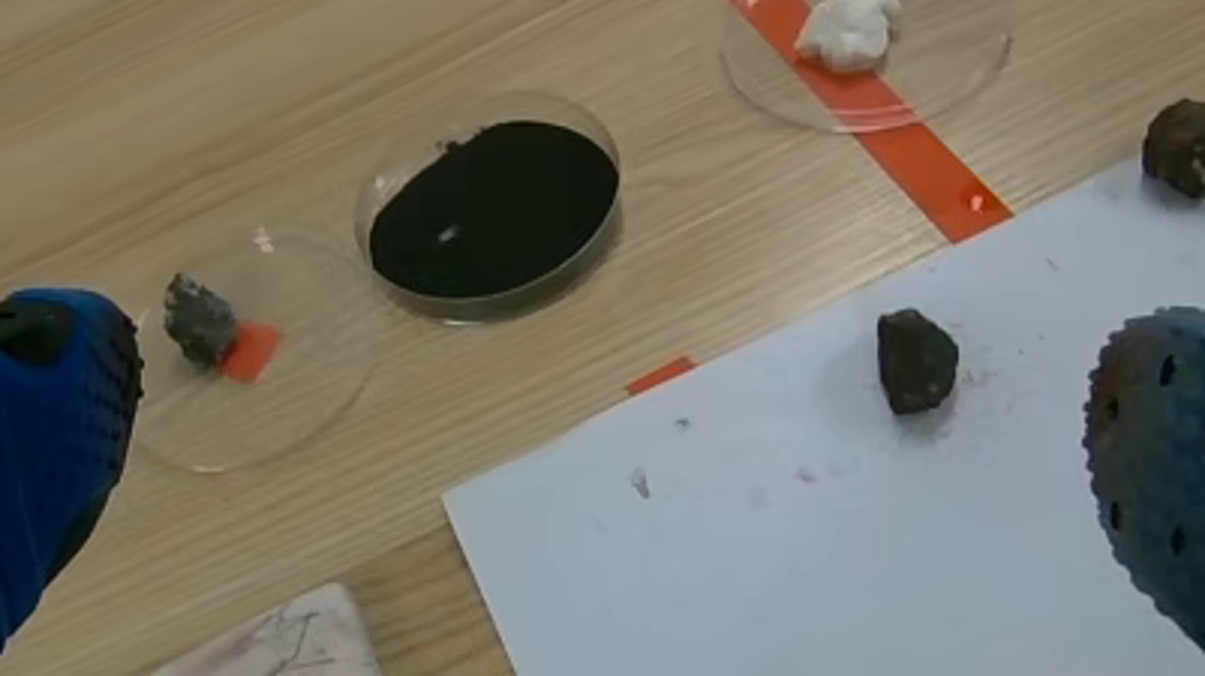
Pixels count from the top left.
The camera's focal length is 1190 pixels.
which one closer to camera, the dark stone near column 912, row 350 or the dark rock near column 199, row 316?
the dark stone
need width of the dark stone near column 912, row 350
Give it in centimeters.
approximately 1.9 cm
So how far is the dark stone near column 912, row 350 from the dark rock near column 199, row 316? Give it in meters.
approximately 0.212 m
